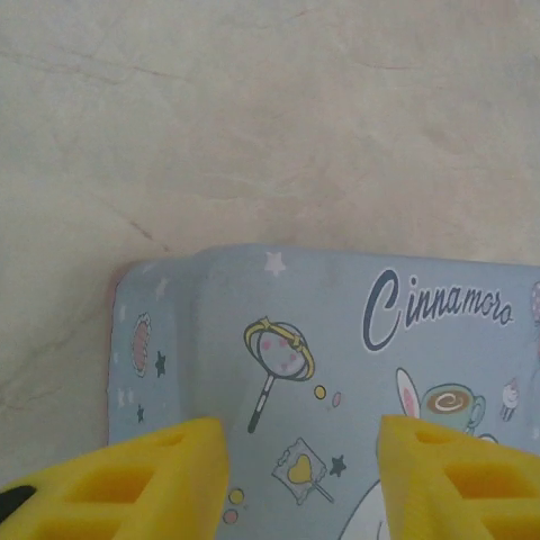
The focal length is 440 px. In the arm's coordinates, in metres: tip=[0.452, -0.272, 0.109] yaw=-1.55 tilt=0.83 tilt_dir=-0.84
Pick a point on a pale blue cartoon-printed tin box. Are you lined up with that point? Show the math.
Pale blue cartoon-printed tin box: pixel (291, 343)
Where the gripper would land if lowered straight down: (278, 431)
Gap right in the image ≈ 0.003 m
Gap up in the image ≈ 0.019 m
Image right, in the arm's axes = (cos(yaw), sin(yaw)) = (cos(-1.55), sin(-1.55)) = (0.021, -1.000)
Image up, in the arm's axes = (-sin(yaw), cos(yaw)) = (1.000, 0.021)
Move = gap right × image right + gap up × image up = 0.003 × (0.021, -1.000) + 0.019 × (1.000, 0.021) = (0.019, -0.003) m
Target = tip + move = (0.452, -0.272) + (0.019, -0.003) = (0.471, -0.275) m
Distance to move = √(0.019² + (-0.003)²) = 0.019 m
Lined up (within 0.02 m)? 0.019 < 0.02, so yes
